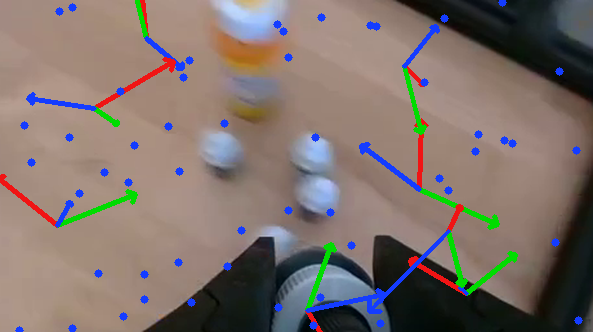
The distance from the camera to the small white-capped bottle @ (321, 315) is 9 cm.
